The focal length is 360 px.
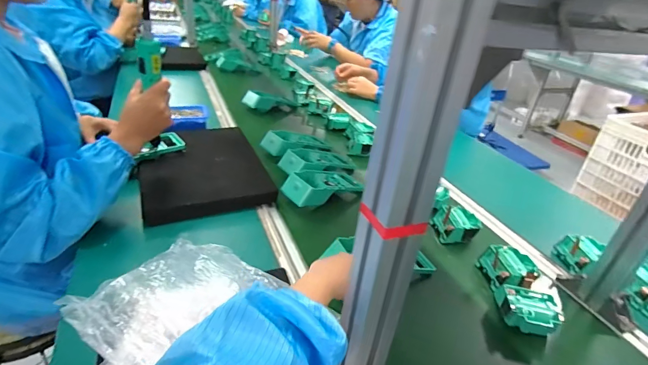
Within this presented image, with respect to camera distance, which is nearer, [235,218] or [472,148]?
[235,218]

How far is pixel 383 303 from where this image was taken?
1.057 ft

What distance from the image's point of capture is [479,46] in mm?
219

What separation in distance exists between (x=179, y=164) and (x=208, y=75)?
0.914m

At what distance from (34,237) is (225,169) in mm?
353

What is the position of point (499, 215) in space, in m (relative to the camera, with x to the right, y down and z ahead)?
(0.660, 0.125, 1.339)

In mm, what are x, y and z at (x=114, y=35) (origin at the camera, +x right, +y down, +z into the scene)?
(-822, -577, 1440)

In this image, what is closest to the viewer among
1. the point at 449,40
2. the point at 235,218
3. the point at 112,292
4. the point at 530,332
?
the point at 449,40

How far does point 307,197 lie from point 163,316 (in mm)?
372

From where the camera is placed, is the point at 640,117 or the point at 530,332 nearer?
the point at 530,332

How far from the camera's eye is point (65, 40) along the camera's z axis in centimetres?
131.6

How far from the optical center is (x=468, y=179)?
1407 mm

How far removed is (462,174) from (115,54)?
4.813 feet

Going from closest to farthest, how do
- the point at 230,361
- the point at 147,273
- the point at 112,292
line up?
the point at 230,361, the point at 112,292, the point at 147,273

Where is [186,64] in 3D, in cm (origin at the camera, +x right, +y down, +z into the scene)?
(-63.2, -54.3, 168.3)

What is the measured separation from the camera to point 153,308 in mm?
413

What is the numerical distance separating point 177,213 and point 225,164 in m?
0.193

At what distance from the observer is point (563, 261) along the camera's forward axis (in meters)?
0.656

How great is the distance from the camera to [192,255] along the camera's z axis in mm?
499

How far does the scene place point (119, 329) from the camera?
38.9 centimetres

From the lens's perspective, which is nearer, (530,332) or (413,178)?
(413,178)

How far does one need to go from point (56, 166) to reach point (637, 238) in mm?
906

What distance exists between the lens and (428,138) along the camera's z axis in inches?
9.55
